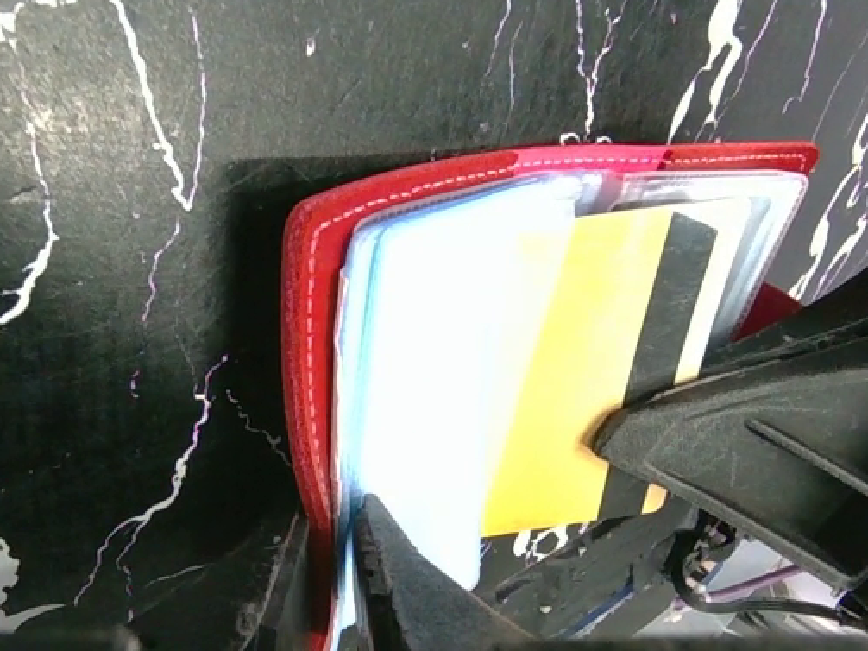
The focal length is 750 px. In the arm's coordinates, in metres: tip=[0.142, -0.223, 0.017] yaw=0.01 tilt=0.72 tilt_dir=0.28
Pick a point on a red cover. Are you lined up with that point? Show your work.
Red cover: at (325, 216)
Going straight down, the gripper lands at: (312, 488)
Error right in the picture ≈ -0.003 m
Error up in the picture ≈ 0.064 m
Picture right, in the arm's axes = (cos(yaw), sin(yaw)) = (cos(0.01), sin(0.01)) = (1.000, 0.010)
Picture up, in the arm's axes = (-sin(yaw), cos(yaw)) = (-0.010, 1.000)
Move = error right × picture right + error up × picture up = -0.003 × (1.000, 0.010) + 0.064 × (-0.010, 1.000) = (-0.004, 0.064) m
New position = tip + move = (0.142, -0.223) + (-0.004, 0.064) = (0.138, -0.159) m
Distance to move = √((-0.004)² + 0.064²) = 0.064 m
Lined up (within 0.02 m)? 0.064 ≥ 0.02, so no
